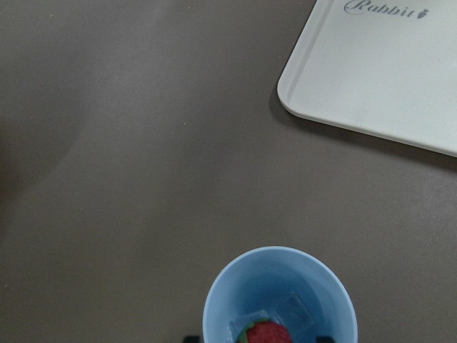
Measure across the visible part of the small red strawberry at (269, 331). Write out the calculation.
Real size ≈ 2.8 cm
Edges: (243, 331), (287, 331)
Apparent size = 287 − 243 = 44 px
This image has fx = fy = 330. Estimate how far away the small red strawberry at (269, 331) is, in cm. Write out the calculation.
Depth = focal length × real size ÷ apparent size = 330 × 2.8 ÷ 44 = 21.0 cm
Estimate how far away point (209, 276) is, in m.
0.265
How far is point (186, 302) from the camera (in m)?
0.259
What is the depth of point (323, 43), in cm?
35.9
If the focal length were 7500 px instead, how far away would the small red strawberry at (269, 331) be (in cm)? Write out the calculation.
Depth = focal length × real size ÷ apparent size = 7500 × 2.8 ÷ 44 = 477.3 cm
